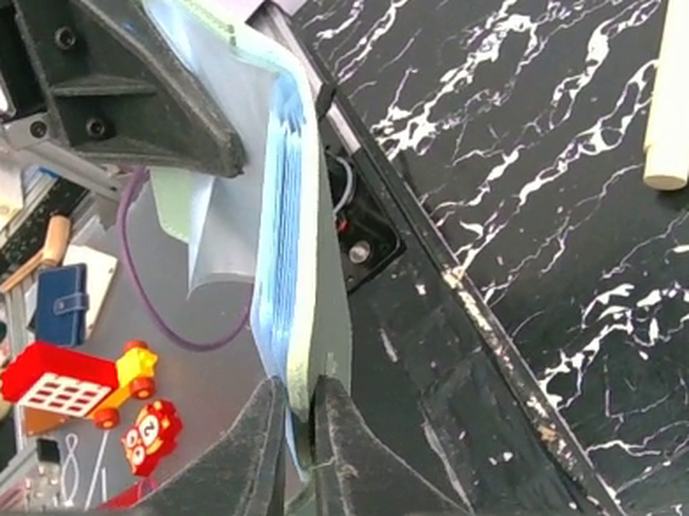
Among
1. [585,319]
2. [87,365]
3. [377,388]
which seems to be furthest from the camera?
[87,365]

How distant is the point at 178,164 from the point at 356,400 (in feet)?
1.220

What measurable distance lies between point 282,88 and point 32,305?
2.920ft

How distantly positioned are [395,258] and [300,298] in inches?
17.32

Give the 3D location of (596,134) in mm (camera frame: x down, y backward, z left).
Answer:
(-86, -501, -177)

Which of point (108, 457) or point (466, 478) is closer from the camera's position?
point (466, 478)

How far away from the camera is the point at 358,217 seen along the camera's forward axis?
1.978 feet

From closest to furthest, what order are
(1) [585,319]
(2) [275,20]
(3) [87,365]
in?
1. (1) [585,319]
2. (3) [87,365]
3. (2) [275,20]

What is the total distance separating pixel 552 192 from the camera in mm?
506

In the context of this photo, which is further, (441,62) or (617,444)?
(441,62)

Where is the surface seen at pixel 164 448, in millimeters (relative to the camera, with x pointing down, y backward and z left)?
(187, -661, 177)

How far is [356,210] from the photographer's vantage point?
0.608m

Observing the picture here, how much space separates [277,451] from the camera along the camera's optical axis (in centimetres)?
9.9

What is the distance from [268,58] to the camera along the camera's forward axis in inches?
6.60

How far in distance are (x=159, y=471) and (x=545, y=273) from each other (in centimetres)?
41.8

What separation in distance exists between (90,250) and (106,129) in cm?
67.1

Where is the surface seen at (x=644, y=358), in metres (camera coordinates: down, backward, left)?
(0.061, -0.425, -0.182)

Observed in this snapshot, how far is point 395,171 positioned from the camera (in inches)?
23.93

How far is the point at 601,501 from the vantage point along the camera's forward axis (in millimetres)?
411

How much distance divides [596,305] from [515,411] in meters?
0.088

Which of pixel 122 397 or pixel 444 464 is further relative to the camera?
pixel 122 397

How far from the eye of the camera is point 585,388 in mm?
439

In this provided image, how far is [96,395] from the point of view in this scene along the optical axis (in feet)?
2.294
